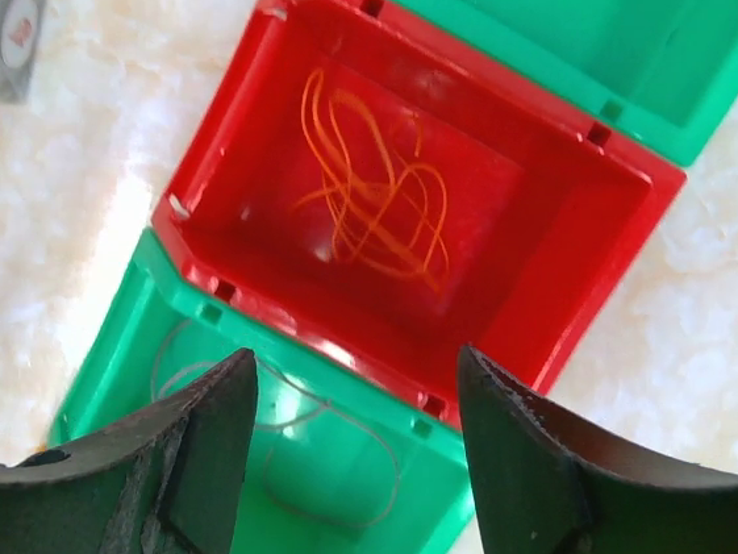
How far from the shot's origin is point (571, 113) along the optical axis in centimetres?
17.6

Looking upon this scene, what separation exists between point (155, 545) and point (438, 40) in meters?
0.166

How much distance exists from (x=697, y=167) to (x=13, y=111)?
0.346 metres

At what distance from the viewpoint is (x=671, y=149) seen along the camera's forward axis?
0.177m

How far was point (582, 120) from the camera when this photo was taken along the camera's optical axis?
0.578 ft

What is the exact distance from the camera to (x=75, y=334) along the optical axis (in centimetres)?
27.7

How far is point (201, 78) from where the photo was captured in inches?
10.16

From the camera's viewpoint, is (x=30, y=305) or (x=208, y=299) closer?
(x=208, y=299)

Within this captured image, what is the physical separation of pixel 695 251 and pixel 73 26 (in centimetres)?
33.2

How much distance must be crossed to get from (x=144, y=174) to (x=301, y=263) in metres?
0.094

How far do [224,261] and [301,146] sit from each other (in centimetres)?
7.9

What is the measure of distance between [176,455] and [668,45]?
235mm

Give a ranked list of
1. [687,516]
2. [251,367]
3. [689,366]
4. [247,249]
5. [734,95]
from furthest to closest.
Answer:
[689,366] → [247,249] → [734,95] → [251,367] → [687,516]

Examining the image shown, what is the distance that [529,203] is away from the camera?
0.251m

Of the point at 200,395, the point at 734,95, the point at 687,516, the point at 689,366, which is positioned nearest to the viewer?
the point at 687,516

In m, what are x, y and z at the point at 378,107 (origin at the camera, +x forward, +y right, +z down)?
(0.252, 0.004, -0.082)

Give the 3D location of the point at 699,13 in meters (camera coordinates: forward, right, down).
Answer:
(0.201, 0.129, -0.103)

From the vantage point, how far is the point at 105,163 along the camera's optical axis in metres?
0.265

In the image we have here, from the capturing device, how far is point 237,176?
23.7 cm

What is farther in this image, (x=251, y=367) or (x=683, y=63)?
(x=683, y=63)

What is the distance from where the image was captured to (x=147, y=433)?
8.4cm

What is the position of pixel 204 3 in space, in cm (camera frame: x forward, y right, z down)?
(25.4, -8.1, -13.4)

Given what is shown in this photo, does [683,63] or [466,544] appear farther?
[466,544]
